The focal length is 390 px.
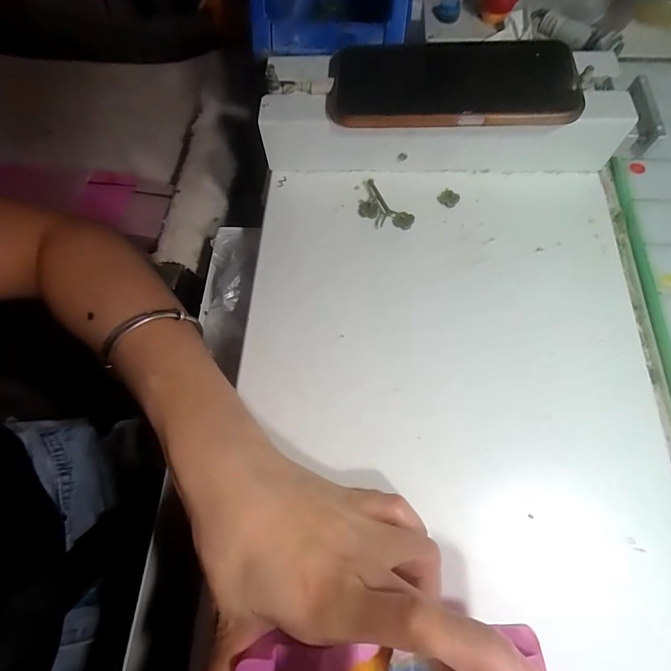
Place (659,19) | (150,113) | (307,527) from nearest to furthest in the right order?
(307,527), (659,19), (150,113)

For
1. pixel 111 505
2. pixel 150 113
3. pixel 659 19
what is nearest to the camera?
pixel 111 505

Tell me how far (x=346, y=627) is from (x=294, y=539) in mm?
37

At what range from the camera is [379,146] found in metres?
0.28

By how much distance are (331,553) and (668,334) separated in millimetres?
240

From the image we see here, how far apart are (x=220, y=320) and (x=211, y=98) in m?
0.29

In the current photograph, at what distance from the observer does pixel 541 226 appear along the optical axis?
0.28m

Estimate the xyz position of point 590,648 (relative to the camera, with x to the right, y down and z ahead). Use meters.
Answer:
(0.125, 0.154, 0.193)

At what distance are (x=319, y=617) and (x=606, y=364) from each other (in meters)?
0.22

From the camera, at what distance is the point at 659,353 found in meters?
0.24

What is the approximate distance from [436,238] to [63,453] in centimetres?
36.0

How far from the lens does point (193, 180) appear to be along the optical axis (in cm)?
40.6

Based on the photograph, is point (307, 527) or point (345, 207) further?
point (345, 207)

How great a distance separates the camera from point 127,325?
215 millimetres

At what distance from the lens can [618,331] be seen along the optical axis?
254 mm

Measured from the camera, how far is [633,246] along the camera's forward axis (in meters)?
0.27

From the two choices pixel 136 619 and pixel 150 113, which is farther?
pixel 150 113

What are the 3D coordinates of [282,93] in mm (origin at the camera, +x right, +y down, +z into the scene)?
(-38, -177, 287)

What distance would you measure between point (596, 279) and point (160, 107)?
1.756 ft

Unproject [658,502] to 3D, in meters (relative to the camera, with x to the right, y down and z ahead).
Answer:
(0.177, 0.091, 0.215)

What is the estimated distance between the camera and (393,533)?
18.9cm

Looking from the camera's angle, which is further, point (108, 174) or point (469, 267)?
point (108, 174)

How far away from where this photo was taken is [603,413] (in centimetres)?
23.8
